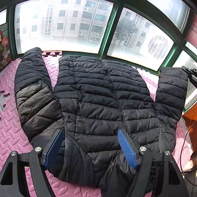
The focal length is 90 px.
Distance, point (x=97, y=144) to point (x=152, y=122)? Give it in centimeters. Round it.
22 cm.
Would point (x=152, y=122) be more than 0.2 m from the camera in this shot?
Yes.
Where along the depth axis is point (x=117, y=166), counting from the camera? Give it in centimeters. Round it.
16 cm.
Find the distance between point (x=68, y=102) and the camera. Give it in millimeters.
223 mm.
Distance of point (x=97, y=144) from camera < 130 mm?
No.
